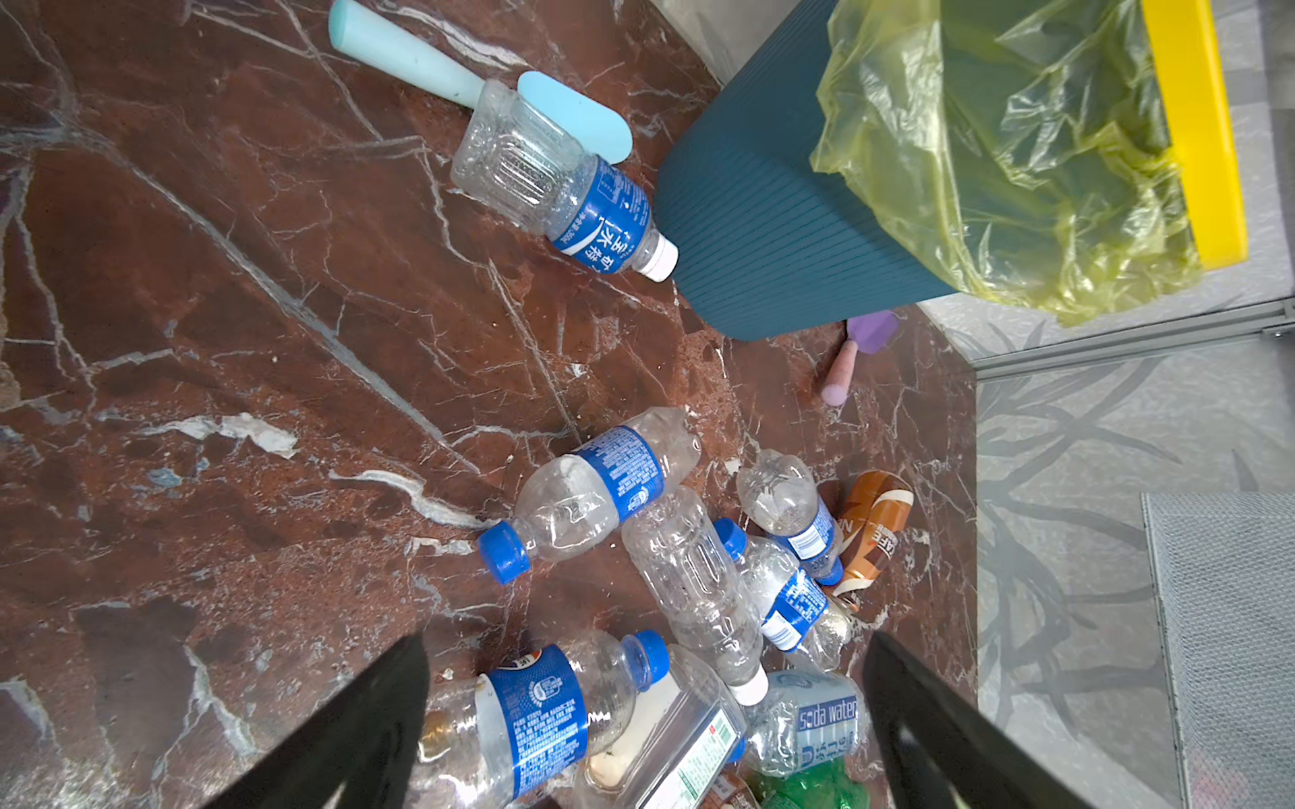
Measure the width of the blue label at (x=600, y=240) from the image. In cm, please. A rough figure will do.
Answer: About 5 cm.
Measure the width of the blue-labelled bottle at (x=523, y=166) from the image. In cm, please. A rough figure will do.
Answer: About 6 cm.
Estimate, in the real 3D scene, the distance from the blue-labelled bottle at (x=523, y=166) to the blue label at (x=600, y=240). In cm, please. A rough figure will do.
Answer: About 6 cm, straight-line.
What's the biggest dimension of the blue-labelled bottle at (x=523, y=166)? In cm, please. A rough figure will do.
Answer: Around 16 cm, longest side.
What's the distance to the blue-labelled bottle at (x=523, y=166) from the camera position? In cm, please. A rough figure will do.
Answer: I'd estimate 27 cm.
What's the range from the camera to the blue label at (x=600, y=240)? In cm, please. A rough figure will do.
Answer: The depth is 31 cm.
